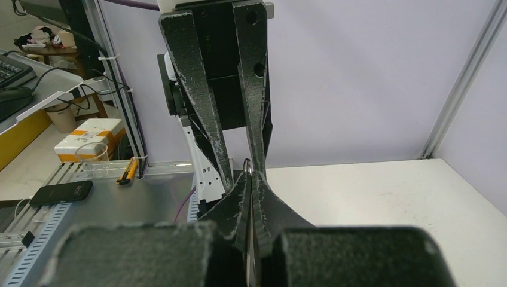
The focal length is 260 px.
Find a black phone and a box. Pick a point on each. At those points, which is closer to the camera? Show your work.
Black phone: pixel (66, 192), depth ≈ 74.6 cm
Box: pixel (99, 130), depth ≈ 128.4 cm
Comparison: 74.6 < 128.4
Answer: black phone
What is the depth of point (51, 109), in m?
2.35
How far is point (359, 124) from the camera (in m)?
0.85
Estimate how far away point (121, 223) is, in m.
0.67
